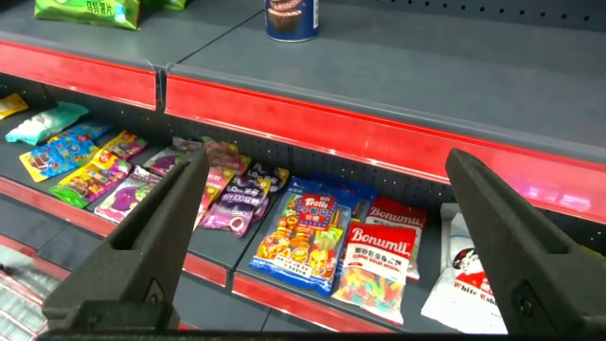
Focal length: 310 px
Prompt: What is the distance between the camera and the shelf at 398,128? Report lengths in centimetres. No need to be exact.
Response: approx. 25 cm

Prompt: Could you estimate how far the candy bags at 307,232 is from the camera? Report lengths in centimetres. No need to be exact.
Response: approx. 62 cm

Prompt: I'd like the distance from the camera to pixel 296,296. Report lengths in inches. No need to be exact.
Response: approx. 22 in

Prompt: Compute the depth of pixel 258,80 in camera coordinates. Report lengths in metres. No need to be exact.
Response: approx. 0.28 m

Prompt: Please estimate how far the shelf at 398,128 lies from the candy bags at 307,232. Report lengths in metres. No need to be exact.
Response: approx. 0.41 m

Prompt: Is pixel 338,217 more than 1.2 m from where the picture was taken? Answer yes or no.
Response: no

